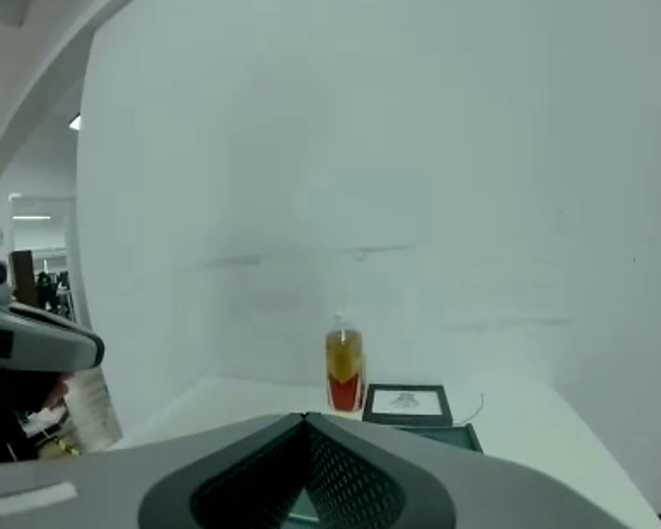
Between the point at (340,255) and the point at (120,263), the more distant from the lens is the point at (120,263).
The depth of the point at (383,306) is 48.3 cm.
From where the picture was taken, the point at (496,132) is about 41.4 cm away.
The actual distance between the point at (120,263) and the point at (383,306) is close to 74.7 cm.
Along the camera's viewing axis, the point at (333,401) is 43.3 cm out.
The direct distance between the point at (313,309) and the point at (332,260) works out to 10.7 cm.
Between the point at (333,401) and the point at (340,255), the distance is 27.7 cm.
